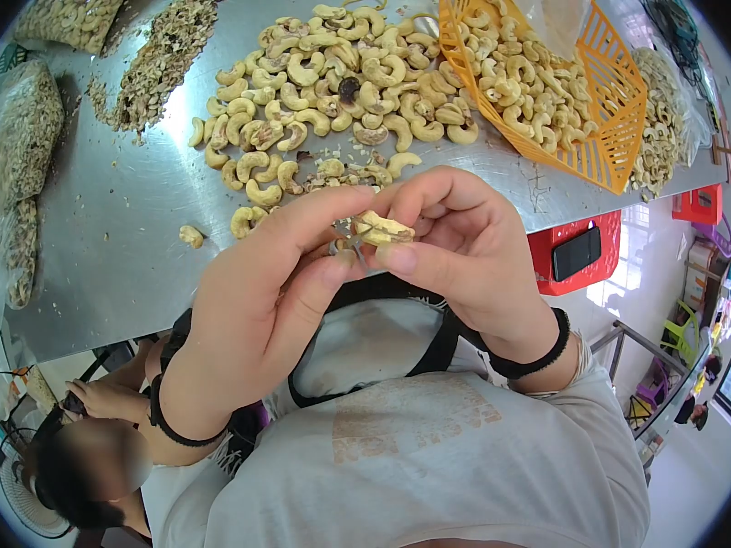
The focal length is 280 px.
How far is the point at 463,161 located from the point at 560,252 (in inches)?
16.06

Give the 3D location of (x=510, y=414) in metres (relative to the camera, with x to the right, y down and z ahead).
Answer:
(0.101, 0.097, 0.157)

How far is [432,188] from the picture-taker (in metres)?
0.12

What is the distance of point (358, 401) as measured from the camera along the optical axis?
8.52 inches

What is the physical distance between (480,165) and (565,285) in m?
0.48

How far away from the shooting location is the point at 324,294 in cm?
11.6

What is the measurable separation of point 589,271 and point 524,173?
0.51 m

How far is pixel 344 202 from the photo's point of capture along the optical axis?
4.04 inches

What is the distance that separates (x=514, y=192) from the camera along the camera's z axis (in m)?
0.22

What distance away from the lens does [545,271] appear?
1.647 feet

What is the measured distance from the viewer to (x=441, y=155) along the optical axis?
0.20 metres

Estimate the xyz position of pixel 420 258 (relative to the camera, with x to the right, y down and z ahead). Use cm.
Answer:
(2.2, -0.6, 11.1)

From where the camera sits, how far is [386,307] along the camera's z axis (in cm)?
32.2

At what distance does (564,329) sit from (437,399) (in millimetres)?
114

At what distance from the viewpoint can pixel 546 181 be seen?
8.54 inches

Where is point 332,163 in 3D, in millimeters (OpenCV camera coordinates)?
(-23, -79, 188)

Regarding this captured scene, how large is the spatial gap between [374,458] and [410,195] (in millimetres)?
149
